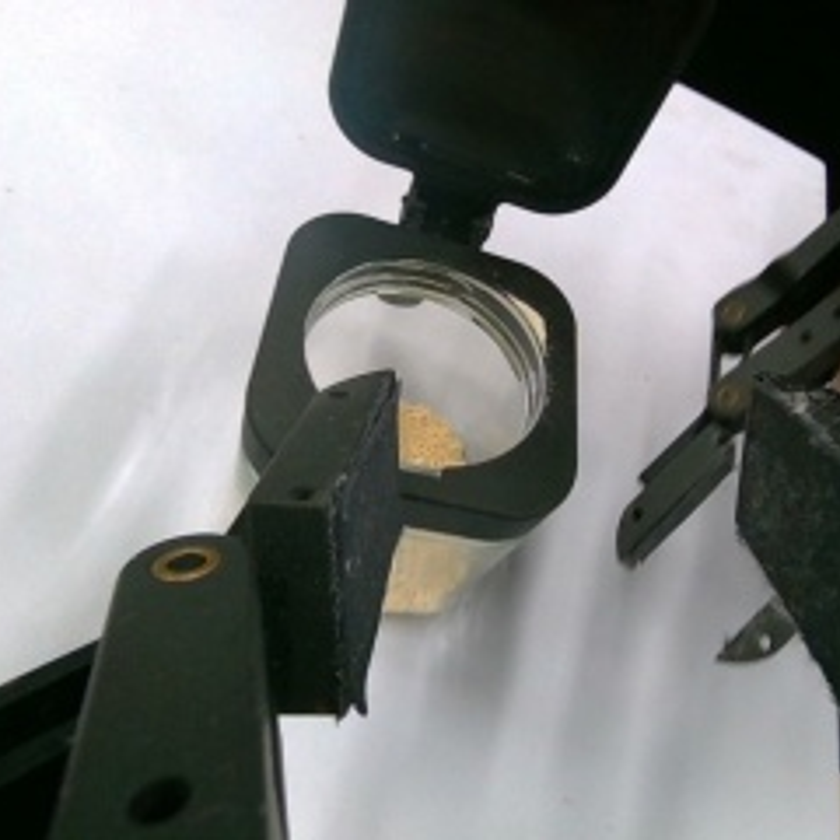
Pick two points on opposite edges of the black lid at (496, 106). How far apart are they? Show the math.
Actual size ≈ 7.5 cm
Edges: (334, 106), (656, 106)
Apparent size = 656 − 334 = 322 px
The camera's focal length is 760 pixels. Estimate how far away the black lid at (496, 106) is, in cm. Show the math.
Depth = focal length × actual size / apparent size = 760 × 7.5 / 322 = 17.7 cm
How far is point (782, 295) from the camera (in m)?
0.20
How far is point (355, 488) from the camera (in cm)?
8.2
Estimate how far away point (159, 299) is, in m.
0.25
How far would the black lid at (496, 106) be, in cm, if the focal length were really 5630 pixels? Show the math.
Depth = focal length × actual size / apparent size = 5630 × 7.5 / 322 = 131.1 cm
